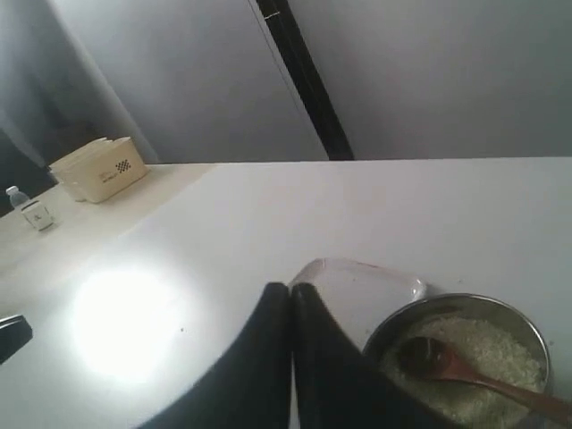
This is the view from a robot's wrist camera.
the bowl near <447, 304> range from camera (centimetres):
39
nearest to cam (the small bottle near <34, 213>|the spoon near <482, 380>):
spoon
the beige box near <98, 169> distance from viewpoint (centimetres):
165
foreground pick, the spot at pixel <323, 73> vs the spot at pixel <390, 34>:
spot at pixel <390, 34>
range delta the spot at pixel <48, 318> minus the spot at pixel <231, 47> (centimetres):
-53
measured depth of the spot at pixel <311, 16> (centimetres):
128
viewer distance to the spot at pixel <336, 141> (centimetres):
146
